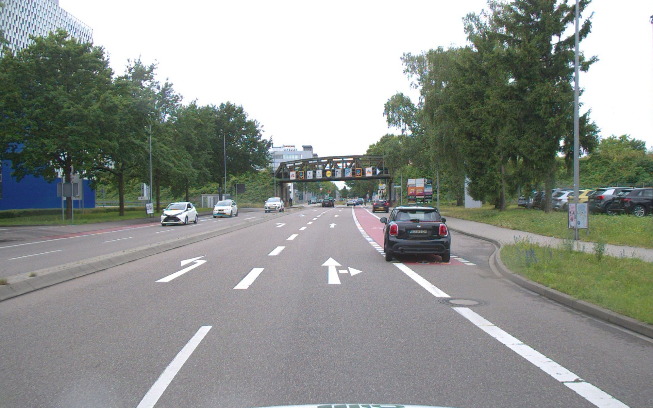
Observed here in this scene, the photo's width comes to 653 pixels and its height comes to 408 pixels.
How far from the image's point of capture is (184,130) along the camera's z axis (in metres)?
61.8

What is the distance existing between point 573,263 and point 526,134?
17311 millimetres

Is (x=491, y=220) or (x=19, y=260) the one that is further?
(x=491, y=220)

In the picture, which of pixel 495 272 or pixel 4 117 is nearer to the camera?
pixel 495 272

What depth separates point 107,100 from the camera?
38.8 m

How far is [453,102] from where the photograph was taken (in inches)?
1624

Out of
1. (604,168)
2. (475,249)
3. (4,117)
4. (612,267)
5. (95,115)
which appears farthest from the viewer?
(604,168)

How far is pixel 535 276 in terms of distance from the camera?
10425mm

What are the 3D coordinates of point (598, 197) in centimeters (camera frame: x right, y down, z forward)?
(1425, -19, 2934)

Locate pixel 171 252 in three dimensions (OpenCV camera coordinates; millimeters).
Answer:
(-4634, 1431, 15834)

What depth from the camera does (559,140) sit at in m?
27.3

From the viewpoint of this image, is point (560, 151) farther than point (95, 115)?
No

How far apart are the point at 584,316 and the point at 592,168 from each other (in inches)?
2801

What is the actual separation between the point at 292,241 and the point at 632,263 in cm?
1153

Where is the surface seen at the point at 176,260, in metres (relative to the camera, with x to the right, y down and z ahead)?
(-3.94, 1.45, 13.90)

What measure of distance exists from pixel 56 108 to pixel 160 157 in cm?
1282

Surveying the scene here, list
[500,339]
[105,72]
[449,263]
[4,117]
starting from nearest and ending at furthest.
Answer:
1. [500,339]
2. [449,263]
3. [4,117]
4. [105,72]

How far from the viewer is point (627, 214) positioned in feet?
74.0

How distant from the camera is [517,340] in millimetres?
6195

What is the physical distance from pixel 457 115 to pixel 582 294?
30.8m

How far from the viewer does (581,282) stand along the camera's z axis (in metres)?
9.29

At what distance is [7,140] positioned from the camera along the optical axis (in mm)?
38271

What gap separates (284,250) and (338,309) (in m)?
8.89
